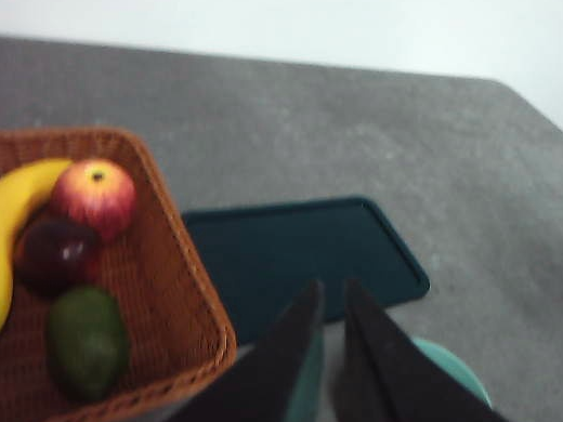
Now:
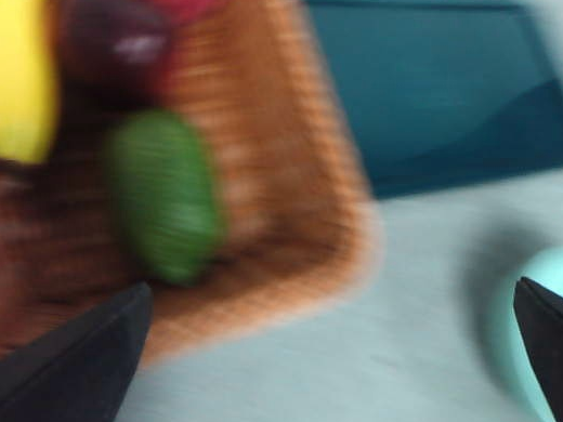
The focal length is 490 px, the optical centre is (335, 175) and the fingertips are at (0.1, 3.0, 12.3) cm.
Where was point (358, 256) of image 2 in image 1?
[232, 354]
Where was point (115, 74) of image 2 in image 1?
[57, 268]
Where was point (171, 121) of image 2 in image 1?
[94, 290]
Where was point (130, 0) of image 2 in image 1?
[71, 224]
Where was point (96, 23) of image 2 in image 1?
[46, 239]
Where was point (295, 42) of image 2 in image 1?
[179, 233]
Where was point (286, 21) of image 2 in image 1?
[173, 222]
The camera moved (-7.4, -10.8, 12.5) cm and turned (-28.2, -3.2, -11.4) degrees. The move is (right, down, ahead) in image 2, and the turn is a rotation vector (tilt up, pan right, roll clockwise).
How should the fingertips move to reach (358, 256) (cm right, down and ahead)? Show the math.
Match in image 1: (232, 354)
Lens distortion: small
Corrected for the turn = (232, 354) rotated by (28.2, 3.2, 11.4) degrees = (256, 86)
Parallax in y = 86 - 256 = -170 px
Pixels from centre = 86 - 175 = -89 px
Depth = (focal length * move down - pixels from centre * move ahead) / parallax = (490 * (-10.8) - (-89) * 12.5) / (-170) = (-5292 - (-1112.5)) / (-170) = -4179.5 / (-170) = 24.6 cm
Right of the camera = (x - centre x) * depth / focal length = (358 - 335) * 24.6 / 490 = 1.2 cm
Down from the camera = (y - centre y) * depth / focal length = (256 - 175) * 24.6 / 490 = 4.1 cm
From the fingertips = (right, down, depth) - fingertips = (1.2, 4.1, 24.6) - (0.1, 3.0, 12.3) = (1.1, 1.1, 12.3) cm
Between the fingers? no
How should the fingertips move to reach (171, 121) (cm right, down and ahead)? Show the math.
Match in image 1: (94, 290)
Lens distortion: small
Corrected for the turn = (94, 290) rotated by (28.2, 3.2, 11.4) degrees = (127, -3)
Parallax in y = -3 - 121 = -124 px
Pixels from centre = -3 - 175 = -178 px
Depth = (focal length * move down - pixels from centre * move ahead) / parallax = (490 * (-10.8) - (-178) * 12.5) / (-124) = (-5292 - (-2225)) / (-124) = -3067 / (-124) = 24.7 cm
Right of the camera = (x - centre x) * depth / focal length = (171 - 335) * 24.7 / 490 = -8.3 cm
Down from the camera = (y - centre y) * depth / focal length = (121 - 175) * 24.7 / 490 = -2.7 cm
From the fingertips = (right, down, depth) - fingertips = (-8.3, -2.7, 24.7) - (0.1, 3.0, 12.3) = (-8.4, -5.7, 12.4) cm
Between the fingers? no
